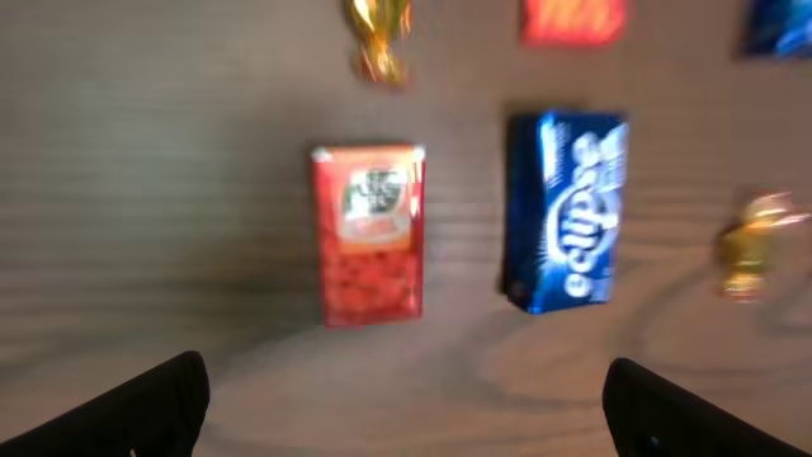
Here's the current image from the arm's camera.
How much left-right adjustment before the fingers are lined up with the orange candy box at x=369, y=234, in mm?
Just about 14 mm to the left.

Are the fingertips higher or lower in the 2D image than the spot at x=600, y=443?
In the 2D image, the fingertips appear higher than the spot at x=600, y=443.

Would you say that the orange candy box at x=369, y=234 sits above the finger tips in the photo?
Yes.

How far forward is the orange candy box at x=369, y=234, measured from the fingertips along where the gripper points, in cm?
Looks like 6.3 cm.

